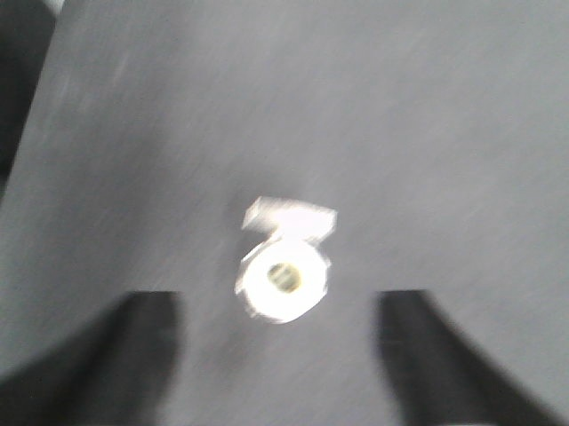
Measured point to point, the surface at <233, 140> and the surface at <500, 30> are 20 cm apart.
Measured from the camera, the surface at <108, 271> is 28 cm away.
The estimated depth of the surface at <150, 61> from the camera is 31 cm.
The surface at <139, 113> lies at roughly 30 cm from the camera.
